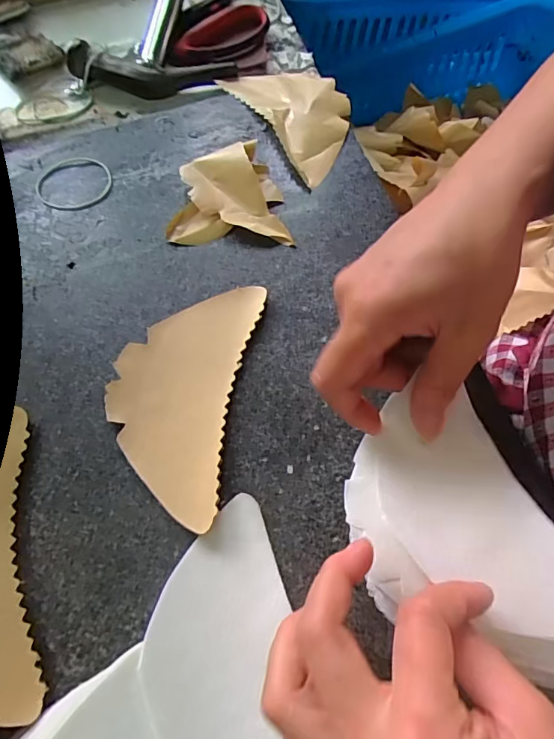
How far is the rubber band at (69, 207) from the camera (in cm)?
36.1
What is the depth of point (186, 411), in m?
0.275
